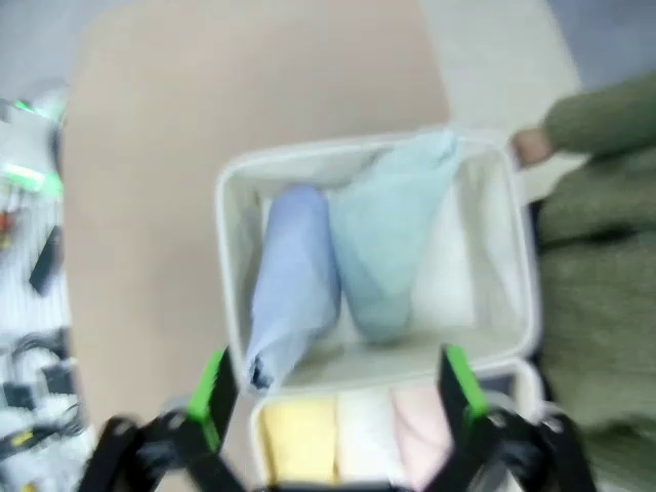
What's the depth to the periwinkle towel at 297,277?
0.334 m
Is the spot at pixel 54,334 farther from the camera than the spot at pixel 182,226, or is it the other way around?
The spot at pixel 54,334
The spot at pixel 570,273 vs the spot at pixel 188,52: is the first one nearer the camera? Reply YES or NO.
YES
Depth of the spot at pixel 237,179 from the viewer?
0.346 m
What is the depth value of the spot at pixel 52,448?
0.585 m
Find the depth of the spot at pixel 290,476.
0.340 m
